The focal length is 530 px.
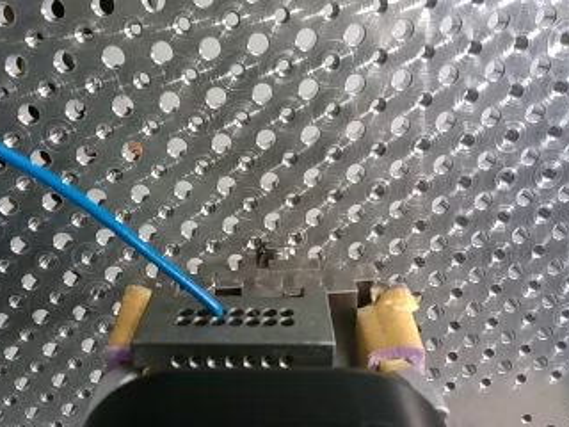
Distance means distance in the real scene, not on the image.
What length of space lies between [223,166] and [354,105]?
2.55 inches

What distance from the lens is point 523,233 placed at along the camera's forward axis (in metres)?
0.274

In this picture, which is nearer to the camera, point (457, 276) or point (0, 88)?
point (0, 88)

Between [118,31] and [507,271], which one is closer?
[118,31]

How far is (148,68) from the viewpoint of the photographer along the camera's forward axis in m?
0.226

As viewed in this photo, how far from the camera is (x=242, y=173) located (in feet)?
0.810

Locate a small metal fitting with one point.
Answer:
(272, 276)

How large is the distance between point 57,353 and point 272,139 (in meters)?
0.157

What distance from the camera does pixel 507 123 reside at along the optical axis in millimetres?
251

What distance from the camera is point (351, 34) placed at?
0.752 ft

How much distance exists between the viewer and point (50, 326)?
0.266 meters

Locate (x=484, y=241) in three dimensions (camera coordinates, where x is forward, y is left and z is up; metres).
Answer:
(0.273, -0.100, -0.014)

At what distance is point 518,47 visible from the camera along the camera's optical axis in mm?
239

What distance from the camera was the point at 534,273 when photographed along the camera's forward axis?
283 millimetres

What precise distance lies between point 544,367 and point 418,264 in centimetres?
10.4

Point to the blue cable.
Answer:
[59, 182]

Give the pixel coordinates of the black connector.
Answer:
[232,324]

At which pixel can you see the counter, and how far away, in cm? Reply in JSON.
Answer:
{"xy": [457, 134], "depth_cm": 25.1}

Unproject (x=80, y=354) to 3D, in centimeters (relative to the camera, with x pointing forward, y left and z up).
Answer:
(27.4, 10.6, -7.4)

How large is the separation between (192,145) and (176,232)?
0.043m
